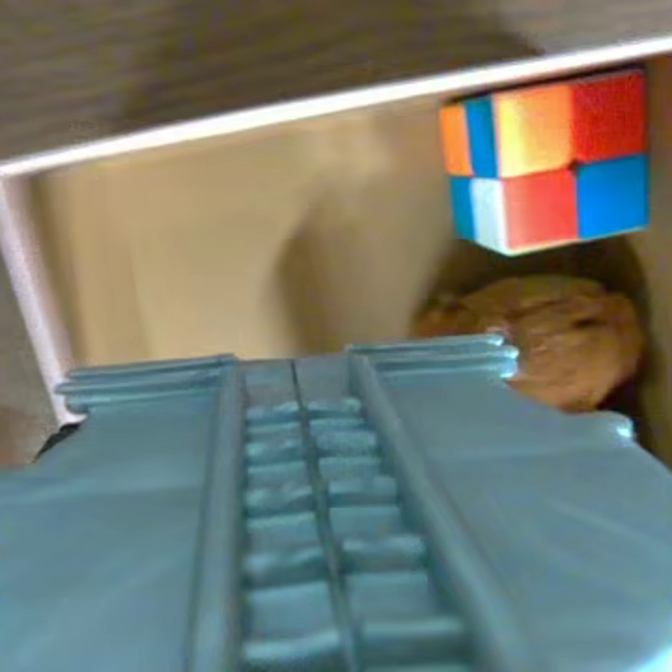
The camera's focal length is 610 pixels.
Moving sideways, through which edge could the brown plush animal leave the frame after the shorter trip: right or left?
right
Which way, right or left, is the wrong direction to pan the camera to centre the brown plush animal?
left
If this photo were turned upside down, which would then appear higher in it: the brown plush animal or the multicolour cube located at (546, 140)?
the brown plush animal
